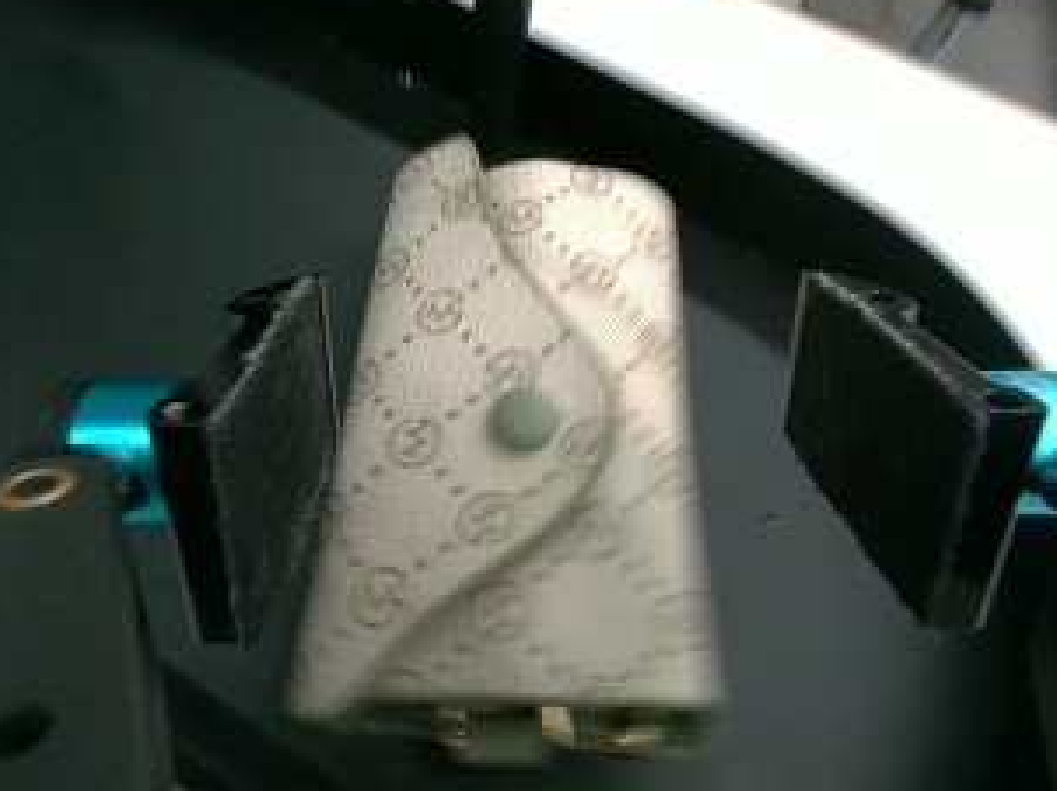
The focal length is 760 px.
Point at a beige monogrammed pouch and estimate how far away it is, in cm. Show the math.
Location: (509, 638)
Edges: (346, 425), (695, 496)
Size in pixels = sqrt((695 - 346)^2 + (496 - 425)^2) = 356 px
Real size ≈ 5.4 cm
Distance from the camera = focal length * real size / size in pixels = 760 * 5.4 / 356 = 11.5 cm
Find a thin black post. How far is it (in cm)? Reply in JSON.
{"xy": [491, 47], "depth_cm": 15.9}
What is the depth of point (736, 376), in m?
0.166
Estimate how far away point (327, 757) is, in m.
0.120
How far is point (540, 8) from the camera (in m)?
0.240
